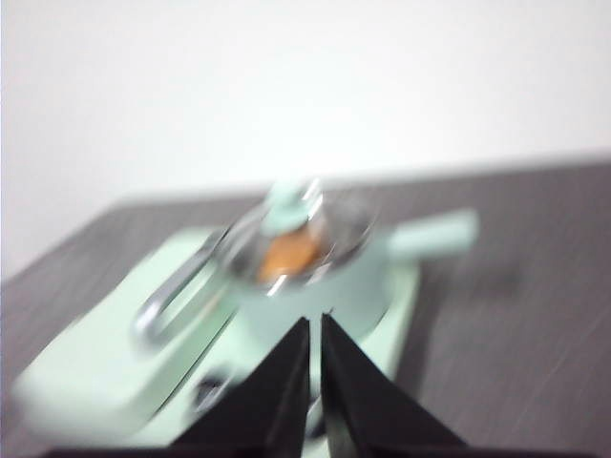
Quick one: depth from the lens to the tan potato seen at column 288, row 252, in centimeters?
39.5 cm

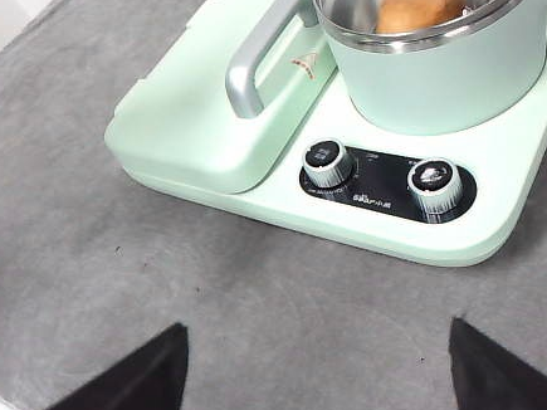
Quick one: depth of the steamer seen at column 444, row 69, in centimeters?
35.8 cm

